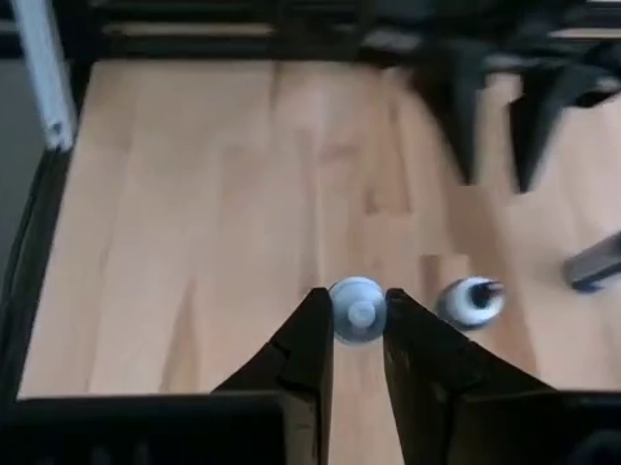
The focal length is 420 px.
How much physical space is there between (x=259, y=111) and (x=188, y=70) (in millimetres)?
92

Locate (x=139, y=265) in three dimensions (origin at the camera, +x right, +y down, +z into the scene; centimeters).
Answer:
(-14.4, 2.8, 35.5)

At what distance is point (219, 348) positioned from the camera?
1.086ft

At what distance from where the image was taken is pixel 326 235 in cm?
37.0

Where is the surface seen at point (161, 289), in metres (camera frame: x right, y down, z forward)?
(-0.123, 0.048, 0.348)

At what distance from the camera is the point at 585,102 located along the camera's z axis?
0.953ft

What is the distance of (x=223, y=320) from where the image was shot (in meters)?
0.339

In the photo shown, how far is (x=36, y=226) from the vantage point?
1.202 feet

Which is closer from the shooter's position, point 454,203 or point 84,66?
point 454,203

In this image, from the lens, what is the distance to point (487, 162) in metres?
0.404

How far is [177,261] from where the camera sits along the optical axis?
0.358 meters

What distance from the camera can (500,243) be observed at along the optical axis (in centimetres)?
37.1

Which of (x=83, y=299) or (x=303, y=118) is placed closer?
(x=83, y=299)

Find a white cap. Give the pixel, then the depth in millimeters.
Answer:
[355,310], 96 millimeters

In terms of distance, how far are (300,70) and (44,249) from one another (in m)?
0.297

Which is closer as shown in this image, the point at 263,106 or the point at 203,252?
the point at 203,252

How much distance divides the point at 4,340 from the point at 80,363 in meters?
0.064

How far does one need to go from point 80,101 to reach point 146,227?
16.1 cm
